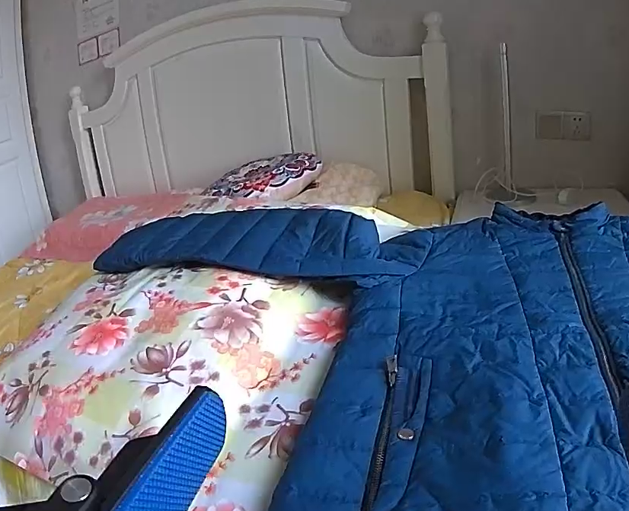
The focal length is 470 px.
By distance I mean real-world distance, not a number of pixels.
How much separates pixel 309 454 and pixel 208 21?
4.949ft

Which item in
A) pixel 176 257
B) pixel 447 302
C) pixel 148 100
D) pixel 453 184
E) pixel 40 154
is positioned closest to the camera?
pixel 447 302

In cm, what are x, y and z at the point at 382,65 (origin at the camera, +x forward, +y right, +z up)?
(133.6, 18.7, 57.5)

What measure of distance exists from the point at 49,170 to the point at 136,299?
6.311 feet

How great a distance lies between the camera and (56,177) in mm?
2068

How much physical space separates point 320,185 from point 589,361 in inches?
40.53

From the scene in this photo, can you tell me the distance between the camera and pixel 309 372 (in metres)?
0.475

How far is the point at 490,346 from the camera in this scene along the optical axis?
41.8 centimetres

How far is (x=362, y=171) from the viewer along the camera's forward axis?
56.31 inches

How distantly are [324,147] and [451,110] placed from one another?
16.60 inches

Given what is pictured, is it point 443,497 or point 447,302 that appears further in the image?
point 447,302

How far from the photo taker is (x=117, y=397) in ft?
1.402

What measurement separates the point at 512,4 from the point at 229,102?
972 mm

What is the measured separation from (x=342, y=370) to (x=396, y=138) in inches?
43.33

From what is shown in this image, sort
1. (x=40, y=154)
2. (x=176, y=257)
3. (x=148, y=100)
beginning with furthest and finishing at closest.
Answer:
(x=40, y=154) → (x=148, y=100) → (x=176, y=257)

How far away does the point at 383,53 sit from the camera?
134.8 centimetres

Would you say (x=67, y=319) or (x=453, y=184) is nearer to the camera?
(x=67, y=319)

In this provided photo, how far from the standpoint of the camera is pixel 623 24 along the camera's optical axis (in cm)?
103.5

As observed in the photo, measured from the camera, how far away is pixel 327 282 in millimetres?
635

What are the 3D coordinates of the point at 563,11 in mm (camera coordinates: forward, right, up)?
(1098, 685, 727)

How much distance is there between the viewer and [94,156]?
6.176ft

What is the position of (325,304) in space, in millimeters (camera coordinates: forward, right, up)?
(595, 13, -61)

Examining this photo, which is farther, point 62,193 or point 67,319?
point 62,193
